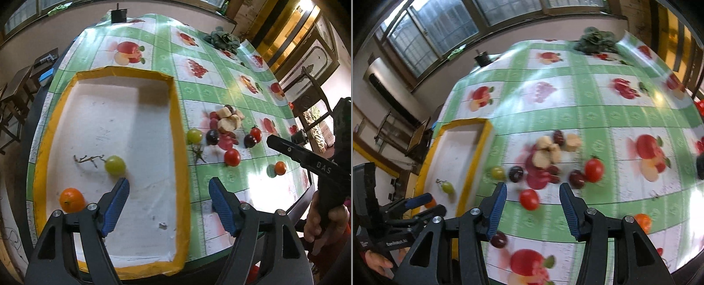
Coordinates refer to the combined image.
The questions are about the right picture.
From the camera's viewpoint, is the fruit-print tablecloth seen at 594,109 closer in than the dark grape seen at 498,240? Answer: no
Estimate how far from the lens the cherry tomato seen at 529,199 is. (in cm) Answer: 18.1 cm
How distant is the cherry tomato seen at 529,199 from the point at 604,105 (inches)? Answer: 9.4 in
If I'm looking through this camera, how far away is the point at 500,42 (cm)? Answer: 94.8 cm
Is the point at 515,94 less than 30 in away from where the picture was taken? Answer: yes
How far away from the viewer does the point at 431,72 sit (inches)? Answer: 42.1 in
